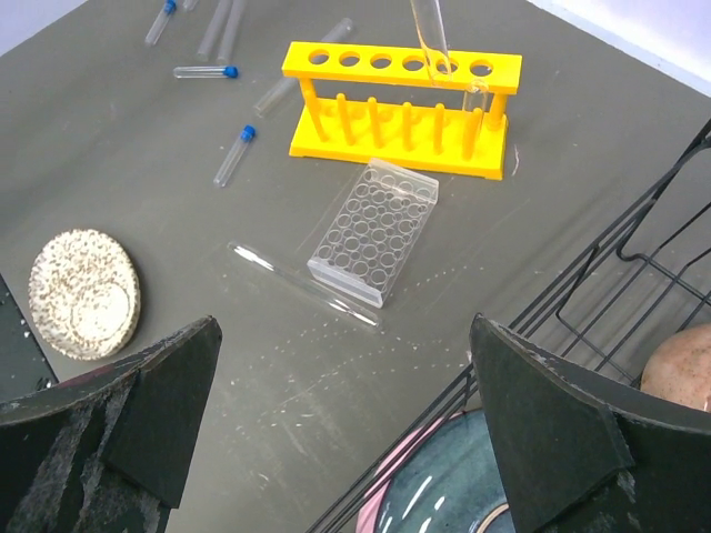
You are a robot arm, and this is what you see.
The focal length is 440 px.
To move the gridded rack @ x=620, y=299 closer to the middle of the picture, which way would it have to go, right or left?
Left
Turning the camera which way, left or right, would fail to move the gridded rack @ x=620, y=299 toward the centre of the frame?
Left
